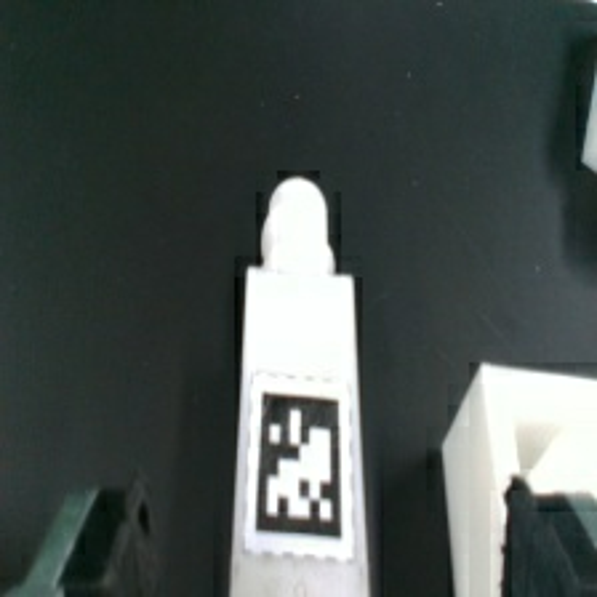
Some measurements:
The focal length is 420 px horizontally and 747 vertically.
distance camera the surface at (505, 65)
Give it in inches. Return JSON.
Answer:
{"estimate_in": 8.0}
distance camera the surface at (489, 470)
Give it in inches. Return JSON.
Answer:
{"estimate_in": 4.2}
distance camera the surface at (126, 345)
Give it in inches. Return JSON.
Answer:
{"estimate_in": 5.5}
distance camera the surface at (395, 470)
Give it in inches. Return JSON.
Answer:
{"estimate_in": 5.2}
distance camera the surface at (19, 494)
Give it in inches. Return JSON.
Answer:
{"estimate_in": 4.7}
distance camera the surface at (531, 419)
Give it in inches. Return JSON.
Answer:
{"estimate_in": 4.3}
